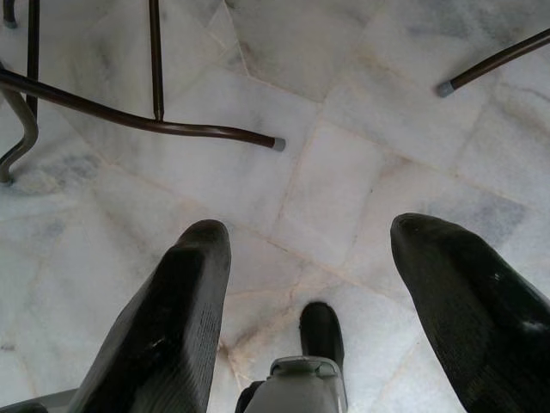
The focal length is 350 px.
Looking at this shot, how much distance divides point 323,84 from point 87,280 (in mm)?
638

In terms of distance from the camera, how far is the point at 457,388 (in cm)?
7.2

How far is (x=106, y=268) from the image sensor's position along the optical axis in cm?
71.6

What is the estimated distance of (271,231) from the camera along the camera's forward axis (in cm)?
67.1

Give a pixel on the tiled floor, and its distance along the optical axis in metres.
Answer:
(361, 129), 0.682 metres

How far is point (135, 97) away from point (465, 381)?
33.52 inches

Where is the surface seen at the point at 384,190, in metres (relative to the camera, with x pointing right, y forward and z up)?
(0.207, 0.655, 0.024)

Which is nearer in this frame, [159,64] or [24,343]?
[159,64]

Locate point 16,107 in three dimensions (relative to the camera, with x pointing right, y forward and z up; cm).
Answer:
(-40.9, 54.4, 15.0)

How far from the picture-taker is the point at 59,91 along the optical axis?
0.49m

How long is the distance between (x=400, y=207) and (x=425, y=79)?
0.863ft

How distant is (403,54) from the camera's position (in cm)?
69.6

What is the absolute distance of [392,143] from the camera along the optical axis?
2.194 ft

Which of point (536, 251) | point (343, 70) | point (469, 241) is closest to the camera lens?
point (469, 241)

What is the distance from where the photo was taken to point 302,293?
641mm

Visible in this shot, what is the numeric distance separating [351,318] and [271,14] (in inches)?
25.84

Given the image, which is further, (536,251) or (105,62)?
(105,62)

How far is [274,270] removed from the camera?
0.66 m

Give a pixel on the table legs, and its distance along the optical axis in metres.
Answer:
[129, 120], 0.567 metres
